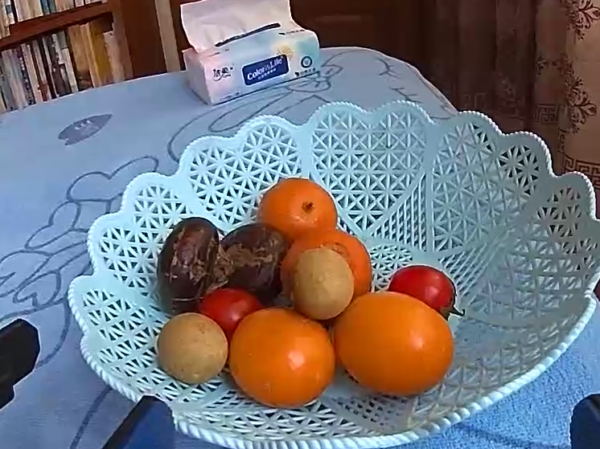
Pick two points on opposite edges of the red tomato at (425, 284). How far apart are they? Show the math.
Physical size ≈ 2.6 cm
Opposite edges: (396, 272), (455, 298)
Size in the image = √((455 - 396)² + (298 - 272)²) = 64 px
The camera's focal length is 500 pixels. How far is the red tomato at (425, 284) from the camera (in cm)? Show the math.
Distance from the camera = focal length · physical size / size in the image = 500 · 2.6 / 64 = 20.3 cm
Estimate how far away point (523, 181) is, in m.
0.229
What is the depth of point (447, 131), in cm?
26.1
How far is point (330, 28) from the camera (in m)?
1.339
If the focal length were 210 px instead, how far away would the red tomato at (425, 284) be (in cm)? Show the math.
Distance from the camera = focal length · physical size / size in the image = 210 · 2.6 / 64 = 8.5 cm
